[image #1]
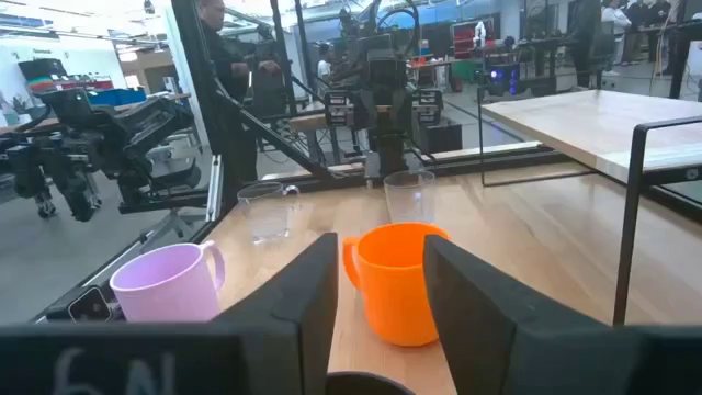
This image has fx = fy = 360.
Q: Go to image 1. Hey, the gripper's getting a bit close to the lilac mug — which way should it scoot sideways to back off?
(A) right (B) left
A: A
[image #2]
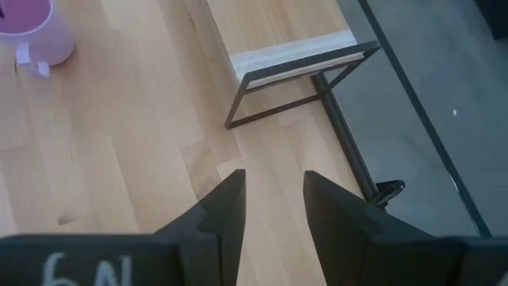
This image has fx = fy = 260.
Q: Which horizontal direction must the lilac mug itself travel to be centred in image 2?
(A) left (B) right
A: B
